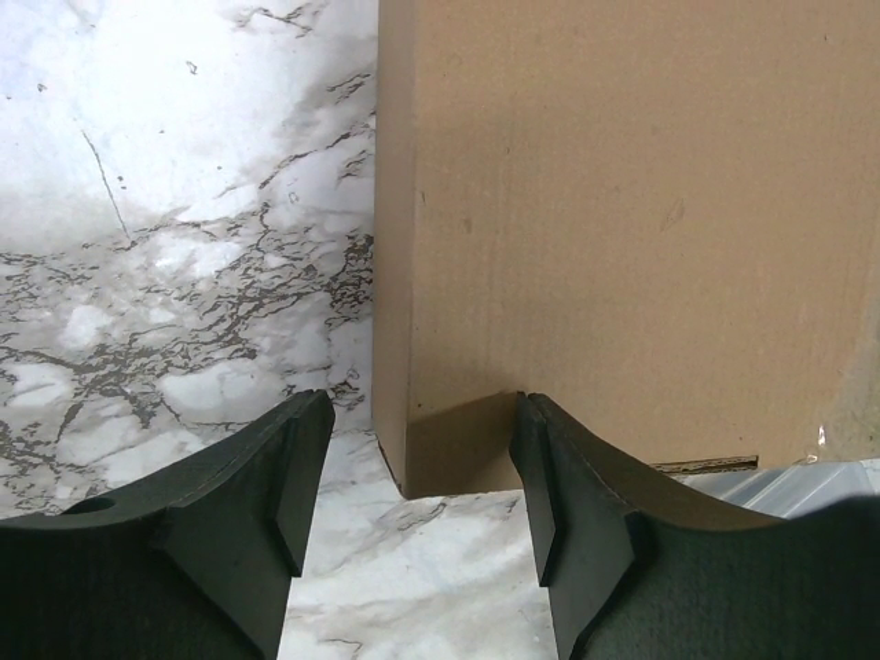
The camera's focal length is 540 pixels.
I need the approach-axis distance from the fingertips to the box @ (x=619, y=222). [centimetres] 3.8 centimetres
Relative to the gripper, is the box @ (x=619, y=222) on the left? No
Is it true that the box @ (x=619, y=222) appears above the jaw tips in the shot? Yes
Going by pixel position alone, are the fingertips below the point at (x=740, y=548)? No
